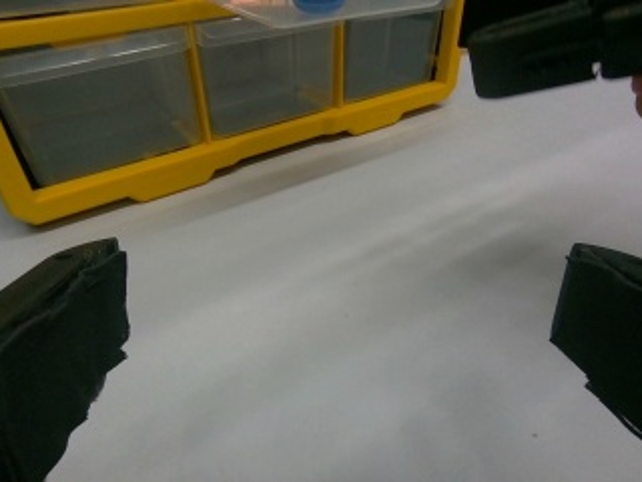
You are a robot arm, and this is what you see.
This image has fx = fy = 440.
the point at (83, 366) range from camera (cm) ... 7.2
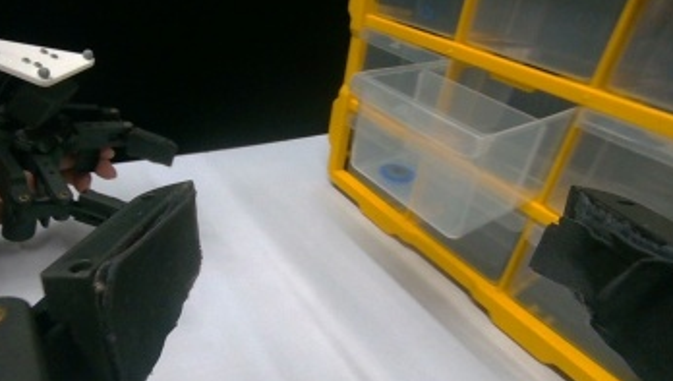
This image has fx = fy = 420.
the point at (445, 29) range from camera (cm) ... 37.6
